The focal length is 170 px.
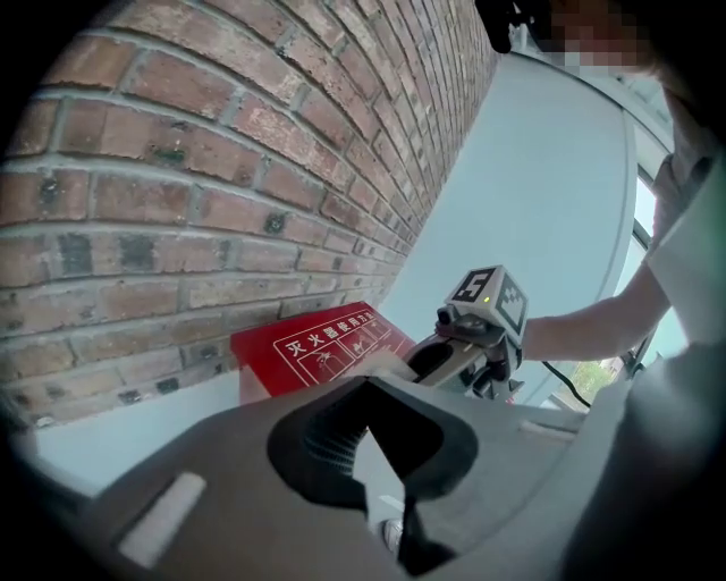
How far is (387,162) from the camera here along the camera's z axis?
1.184ft

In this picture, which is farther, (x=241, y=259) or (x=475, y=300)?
(x=241, y=259)

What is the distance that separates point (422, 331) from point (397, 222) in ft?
2.07

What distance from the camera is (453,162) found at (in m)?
0.72

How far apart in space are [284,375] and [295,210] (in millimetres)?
246

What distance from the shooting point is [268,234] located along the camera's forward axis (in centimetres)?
24.0

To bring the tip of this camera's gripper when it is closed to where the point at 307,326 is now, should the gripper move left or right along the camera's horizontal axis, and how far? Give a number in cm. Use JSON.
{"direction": "left", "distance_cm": 10.1}

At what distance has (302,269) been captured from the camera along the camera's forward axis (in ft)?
1.13

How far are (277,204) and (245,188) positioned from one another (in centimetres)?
5.5

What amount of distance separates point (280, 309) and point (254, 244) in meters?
0.17

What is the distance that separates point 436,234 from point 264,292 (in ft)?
2.87

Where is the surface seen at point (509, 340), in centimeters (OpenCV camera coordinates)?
(14.8, 4.9, 14.0)

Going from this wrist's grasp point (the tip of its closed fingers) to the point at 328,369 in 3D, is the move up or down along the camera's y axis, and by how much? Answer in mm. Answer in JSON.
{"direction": "down", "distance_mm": 49}

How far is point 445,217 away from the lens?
2.738 ft

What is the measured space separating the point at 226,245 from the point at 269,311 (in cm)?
17.0

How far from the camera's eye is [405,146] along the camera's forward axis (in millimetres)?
372

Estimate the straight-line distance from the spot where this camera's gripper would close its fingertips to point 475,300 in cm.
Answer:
13.1

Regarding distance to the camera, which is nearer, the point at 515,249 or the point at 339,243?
the point at 339,243

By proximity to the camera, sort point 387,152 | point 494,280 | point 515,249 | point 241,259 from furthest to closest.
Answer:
point 515,249
point 387,152
point 241,259
point 494,280

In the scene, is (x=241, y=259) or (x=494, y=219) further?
(x=494, y=219)

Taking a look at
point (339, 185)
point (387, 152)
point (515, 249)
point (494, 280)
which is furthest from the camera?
point (515, 249)

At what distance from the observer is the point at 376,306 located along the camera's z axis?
0.96m

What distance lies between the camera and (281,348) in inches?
8.01

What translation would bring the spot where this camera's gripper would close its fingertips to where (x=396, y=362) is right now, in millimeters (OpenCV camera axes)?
(24, 17, 56)

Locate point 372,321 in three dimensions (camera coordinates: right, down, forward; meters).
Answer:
(0.018, 0.068, 0.407)

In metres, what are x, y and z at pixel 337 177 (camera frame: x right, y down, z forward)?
(-0.051, -0.216, 0.281)

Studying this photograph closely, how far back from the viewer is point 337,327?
1.021ft
